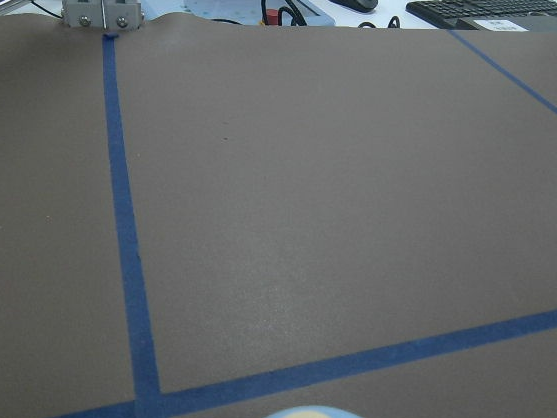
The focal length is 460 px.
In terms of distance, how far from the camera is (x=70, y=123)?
0.32m

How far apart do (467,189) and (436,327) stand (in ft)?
0.42

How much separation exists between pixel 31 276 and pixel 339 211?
0.561ft

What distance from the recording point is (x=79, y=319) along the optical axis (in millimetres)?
205

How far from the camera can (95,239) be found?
0.795ft

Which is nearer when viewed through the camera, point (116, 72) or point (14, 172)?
point (14, 172)

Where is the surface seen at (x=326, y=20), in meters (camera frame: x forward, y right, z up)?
(0.697, 0.071, 0.281)

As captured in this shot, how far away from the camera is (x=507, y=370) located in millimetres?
214

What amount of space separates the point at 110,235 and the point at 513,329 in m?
0.21

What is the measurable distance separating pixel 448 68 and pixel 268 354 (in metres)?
0.39

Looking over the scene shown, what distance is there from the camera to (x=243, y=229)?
262mm

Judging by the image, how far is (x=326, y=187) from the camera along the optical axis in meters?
0.30

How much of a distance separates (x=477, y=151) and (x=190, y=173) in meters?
0.22

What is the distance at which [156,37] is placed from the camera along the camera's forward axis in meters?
0.44

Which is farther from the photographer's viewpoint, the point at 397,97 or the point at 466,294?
the point at 397,97

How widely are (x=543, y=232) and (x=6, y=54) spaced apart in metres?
0.43

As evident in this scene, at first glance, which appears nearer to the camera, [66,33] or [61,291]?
[61,291]

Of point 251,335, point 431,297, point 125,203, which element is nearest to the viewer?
point 251,335

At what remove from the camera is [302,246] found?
0.26m

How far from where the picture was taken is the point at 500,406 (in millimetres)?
199

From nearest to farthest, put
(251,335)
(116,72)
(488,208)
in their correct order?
(251,335), (488,208), (116,72)

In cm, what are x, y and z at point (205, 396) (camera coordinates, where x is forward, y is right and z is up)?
(18.6, -3.0, -7.6)

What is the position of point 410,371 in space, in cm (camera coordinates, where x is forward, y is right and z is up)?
(20.7, 5.9, -7.3)
